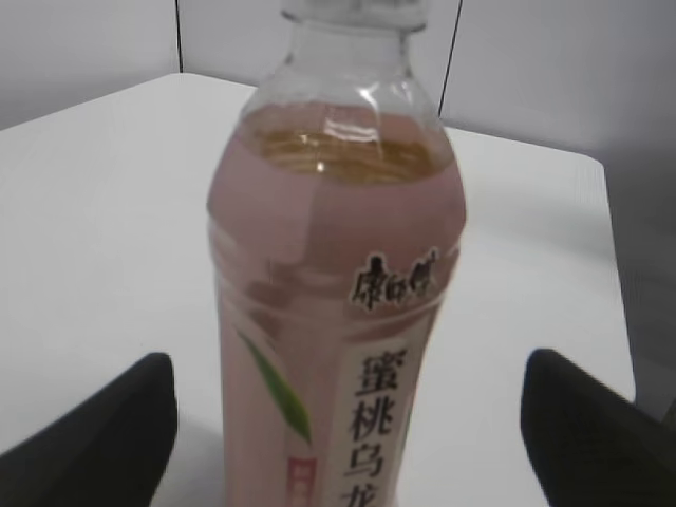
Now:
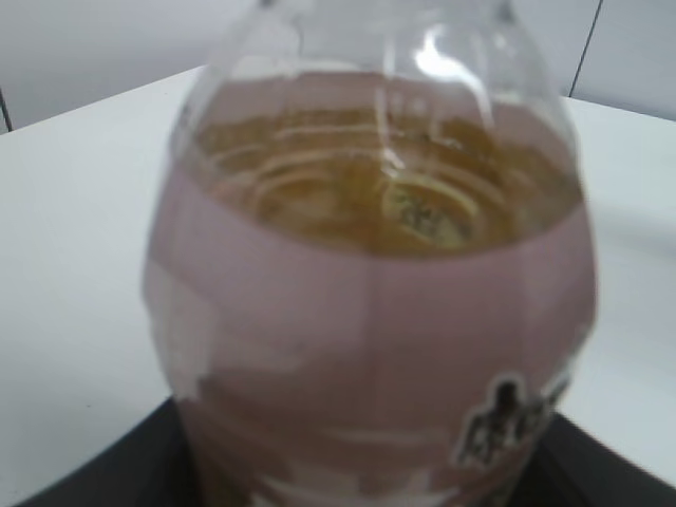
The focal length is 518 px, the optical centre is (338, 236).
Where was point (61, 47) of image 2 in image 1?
out of view
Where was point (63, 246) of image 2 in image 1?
out of view
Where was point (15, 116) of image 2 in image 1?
out of view
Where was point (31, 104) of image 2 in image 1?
out of view
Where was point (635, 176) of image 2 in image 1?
[478, 188]
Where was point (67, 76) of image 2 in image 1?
out of view
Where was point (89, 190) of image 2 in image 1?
out of view
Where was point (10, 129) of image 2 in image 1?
out of view
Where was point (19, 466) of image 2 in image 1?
out of view
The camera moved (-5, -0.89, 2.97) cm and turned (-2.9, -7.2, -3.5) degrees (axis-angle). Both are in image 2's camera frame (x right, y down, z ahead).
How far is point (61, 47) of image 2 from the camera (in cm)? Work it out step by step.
Same point in image 1: out of view, so can't triangulate
Depth ≈ 50.6 cm
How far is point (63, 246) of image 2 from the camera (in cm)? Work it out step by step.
Same point in image 1: out of view, so can't triangulate
Depth ≈ 28.0 cm
